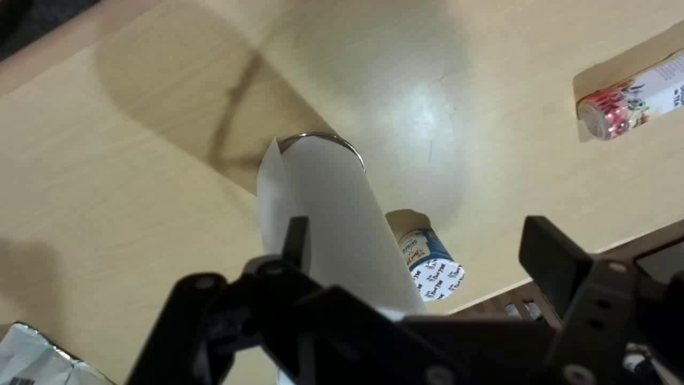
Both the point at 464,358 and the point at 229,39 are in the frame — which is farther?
the point at 229,39

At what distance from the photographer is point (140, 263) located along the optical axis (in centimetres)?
57.4

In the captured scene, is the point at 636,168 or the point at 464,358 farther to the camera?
the point at 636,168

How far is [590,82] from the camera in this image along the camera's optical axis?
0.54m

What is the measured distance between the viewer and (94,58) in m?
0.40

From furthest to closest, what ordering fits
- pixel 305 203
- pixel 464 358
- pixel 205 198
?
pixel 205 198 > pixel 305 203 > pixel 464 358

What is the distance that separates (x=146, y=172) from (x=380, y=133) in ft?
0.99

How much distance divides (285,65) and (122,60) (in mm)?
169

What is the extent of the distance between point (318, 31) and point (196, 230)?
0.32m

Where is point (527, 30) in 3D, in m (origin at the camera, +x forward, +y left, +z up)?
(0.479, -0.225, 0.200)

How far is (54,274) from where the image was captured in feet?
1.83

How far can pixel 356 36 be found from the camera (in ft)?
1.47

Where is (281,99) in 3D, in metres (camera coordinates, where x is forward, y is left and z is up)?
(0.469, 0.074, 0.113)

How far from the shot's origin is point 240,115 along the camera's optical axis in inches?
18.50

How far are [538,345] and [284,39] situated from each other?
0.41 m

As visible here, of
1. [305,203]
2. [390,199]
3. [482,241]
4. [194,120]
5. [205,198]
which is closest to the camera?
[305,203]

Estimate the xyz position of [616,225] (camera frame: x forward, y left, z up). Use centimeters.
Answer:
(72.9, -50.8, -5.9)

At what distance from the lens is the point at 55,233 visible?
1.700 ft

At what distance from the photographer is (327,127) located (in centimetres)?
50.4

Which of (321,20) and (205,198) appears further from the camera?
(205,198)

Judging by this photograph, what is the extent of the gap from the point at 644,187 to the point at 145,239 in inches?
32.02

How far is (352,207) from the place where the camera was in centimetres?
39.4

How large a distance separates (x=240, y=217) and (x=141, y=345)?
1.075ft
